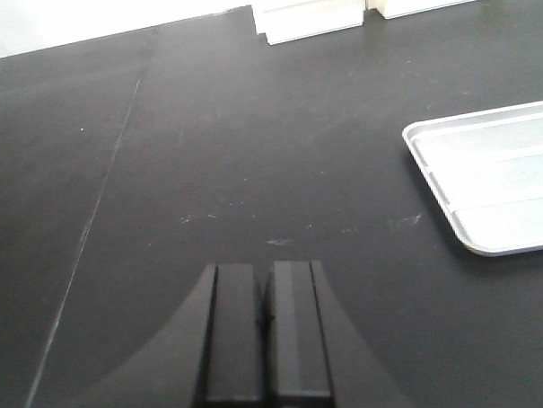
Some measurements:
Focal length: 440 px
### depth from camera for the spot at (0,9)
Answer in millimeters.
~721mm.

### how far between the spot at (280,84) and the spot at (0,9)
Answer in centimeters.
~54.9cm.

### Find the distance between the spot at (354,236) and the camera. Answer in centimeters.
~30.2cm.

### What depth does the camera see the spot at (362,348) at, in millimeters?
~83mm.

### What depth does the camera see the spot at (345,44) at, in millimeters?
~548mm.

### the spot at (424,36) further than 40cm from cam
Yes.

